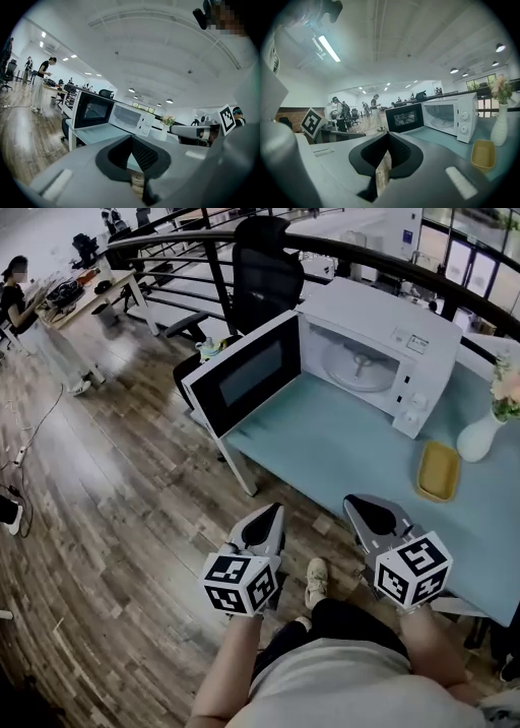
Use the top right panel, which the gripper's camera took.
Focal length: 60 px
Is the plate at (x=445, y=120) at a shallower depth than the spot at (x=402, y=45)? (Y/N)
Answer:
Y
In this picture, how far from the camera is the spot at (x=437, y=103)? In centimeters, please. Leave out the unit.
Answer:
37.1
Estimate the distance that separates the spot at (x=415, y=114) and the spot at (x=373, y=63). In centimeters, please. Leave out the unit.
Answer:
298.7
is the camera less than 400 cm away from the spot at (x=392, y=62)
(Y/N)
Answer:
Y
